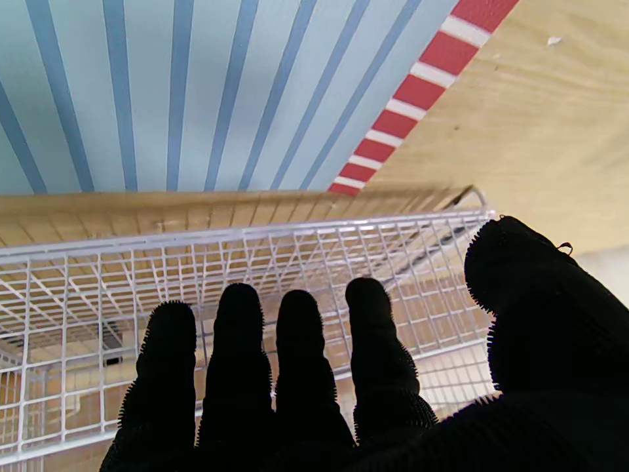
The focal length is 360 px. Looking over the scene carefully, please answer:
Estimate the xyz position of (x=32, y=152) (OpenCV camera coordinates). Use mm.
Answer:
(-110, -33, 144)

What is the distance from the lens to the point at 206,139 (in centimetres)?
15.8

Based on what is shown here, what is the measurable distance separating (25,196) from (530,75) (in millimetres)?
242

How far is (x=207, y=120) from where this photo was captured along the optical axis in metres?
0.149

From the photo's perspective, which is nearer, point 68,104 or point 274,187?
point 68,104

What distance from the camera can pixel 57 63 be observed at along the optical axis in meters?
0.114

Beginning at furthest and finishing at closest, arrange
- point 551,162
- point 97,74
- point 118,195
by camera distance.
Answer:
1. point 551,162
2. point 118,195
3. point 97,74

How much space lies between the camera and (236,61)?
0.127 metres

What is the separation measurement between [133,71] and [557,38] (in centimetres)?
17.0

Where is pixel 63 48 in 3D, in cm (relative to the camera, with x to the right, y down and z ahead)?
(-7.5, -5.6, 11.0)

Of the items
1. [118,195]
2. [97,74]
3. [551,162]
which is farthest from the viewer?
[551,162]

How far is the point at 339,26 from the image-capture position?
12.3 cm

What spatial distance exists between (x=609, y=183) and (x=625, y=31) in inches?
9.50

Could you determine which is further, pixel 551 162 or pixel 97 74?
pixel 551 162

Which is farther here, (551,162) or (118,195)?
(551,162)

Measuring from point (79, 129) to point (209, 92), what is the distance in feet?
0.168

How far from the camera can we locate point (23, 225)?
0.184 meters

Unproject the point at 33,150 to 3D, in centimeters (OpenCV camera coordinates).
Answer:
(-10.9, -3.3, 14.3)

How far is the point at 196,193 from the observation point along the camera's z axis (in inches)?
7.63

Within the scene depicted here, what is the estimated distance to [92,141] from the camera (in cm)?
14.5

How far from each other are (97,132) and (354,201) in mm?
152

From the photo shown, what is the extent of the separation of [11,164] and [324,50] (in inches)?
5.16

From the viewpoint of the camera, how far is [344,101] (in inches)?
6.13
